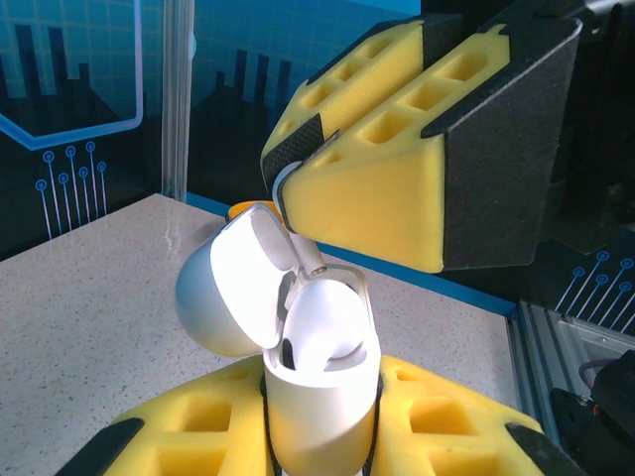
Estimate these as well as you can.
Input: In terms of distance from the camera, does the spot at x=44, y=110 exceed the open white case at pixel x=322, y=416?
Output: yes
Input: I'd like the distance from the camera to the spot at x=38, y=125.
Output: 52.9 cm
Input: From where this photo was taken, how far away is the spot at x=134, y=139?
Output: 70.5 cm
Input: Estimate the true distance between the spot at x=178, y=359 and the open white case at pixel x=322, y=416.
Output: 42.7 cm
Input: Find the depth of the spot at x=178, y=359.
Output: 44.3 cm
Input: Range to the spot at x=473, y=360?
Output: 53.5 cm
